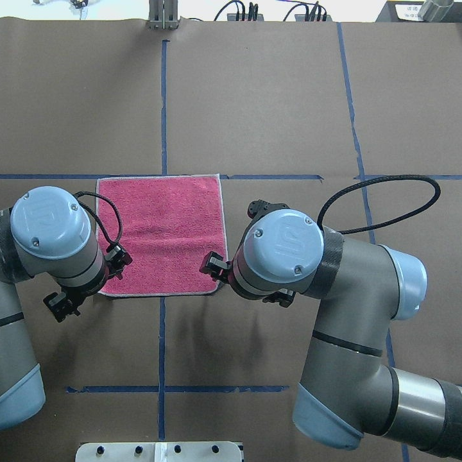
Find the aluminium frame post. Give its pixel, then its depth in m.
(162, 14), 0.989 m
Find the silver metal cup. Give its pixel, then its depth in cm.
(432, 11), 107.3 cm
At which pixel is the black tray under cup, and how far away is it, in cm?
(393, 11), 110.2 cm
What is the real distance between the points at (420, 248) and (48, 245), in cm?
71.3
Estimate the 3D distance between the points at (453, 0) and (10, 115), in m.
1.074
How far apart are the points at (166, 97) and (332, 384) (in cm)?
69.7
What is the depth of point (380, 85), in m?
0.981
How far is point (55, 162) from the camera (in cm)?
90.3
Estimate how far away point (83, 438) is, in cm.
72.8
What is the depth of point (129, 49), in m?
1.013
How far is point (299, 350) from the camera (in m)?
0.783
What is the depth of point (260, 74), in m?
0.985
